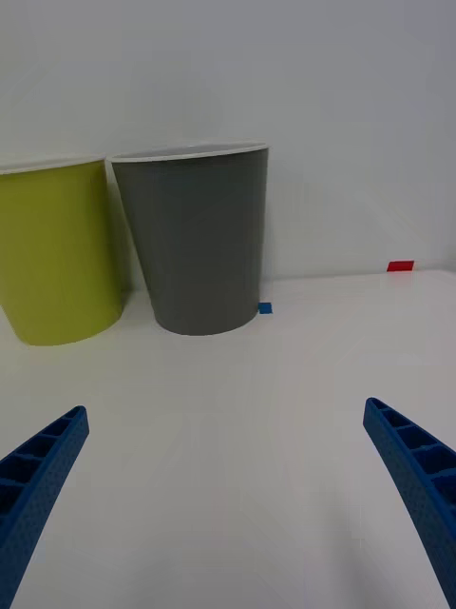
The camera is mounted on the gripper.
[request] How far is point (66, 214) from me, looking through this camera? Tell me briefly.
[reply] 441 millimetres.
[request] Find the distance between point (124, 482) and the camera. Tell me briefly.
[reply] Roughly 297 millimetres.
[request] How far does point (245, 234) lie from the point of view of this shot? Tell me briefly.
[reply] 460 millimetres, roughly.
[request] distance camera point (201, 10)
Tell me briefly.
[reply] Close to 494 millimetres.
